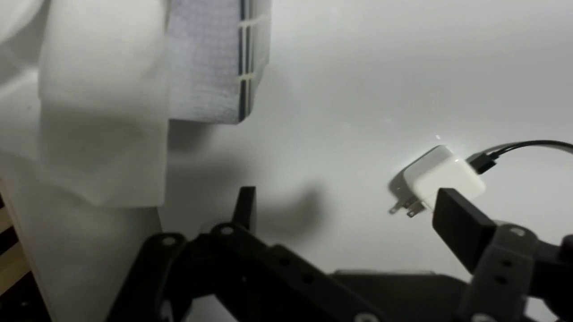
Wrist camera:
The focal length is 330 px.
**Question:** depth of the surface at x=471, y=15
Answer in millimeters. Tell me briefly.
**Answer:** The distance between the lens and the surface at x=471, y=15 is 234 millimeters.

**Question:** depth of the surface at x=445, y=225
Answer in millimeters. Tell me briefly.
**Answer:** The distance between the lens and the surface at x=445, y=225 is 151 millimeters.

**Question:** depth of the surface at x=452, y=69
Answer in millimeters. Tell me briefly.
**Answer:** The distance between the lens and the surface at x=452, y=69 is 250 millimeters.

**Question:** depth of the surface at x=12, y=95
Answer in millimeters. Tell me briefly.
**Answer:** The distance between the lens and the surface at x=12, y=95 is 273 millimeters.

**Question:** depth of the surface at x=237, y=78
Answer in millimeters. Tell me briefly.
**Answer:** The distance between the lens and the surface at x=237, y=78 is 131 millimeters.

